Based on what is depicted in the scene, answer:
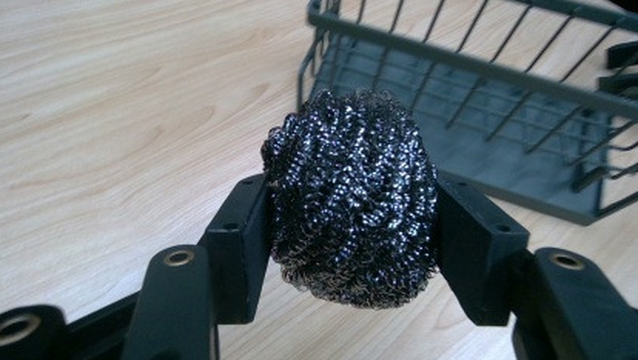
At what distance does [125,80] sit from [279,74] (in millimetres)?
126

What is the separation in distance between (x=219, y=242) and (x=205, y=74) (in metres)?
0.249

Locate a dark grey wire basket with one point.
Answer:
[483,68]

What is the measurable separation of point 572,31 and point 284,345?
0.456 meters

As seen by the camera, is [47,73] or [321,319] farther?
[47,73]

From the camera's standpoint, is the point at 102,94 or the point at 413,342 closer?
the point at 413,342

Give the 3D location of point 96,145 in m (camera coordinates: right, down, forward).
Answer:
(-0.159, -0.025, 0.237)

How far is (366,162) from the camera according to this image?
8.2cm

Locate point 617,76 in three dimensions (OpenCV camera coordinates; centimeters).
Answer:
(27.0, -9.4, 30.2)

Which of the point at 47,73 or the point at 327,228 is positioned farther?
the point at 47,73

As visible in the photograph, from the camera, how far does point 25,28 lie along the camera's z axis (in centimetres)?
28.8

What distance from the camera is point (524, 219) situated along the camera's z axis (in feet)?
0.815

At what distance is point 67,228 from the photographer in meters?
0.205

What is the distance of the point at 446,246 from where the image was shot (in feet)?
0.286

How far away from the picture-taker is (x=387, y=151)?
0.278 feet

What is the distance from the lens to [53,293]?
0.186 meters

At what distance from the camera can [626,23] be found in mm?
213

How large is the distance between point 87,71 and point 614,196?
0.435 m
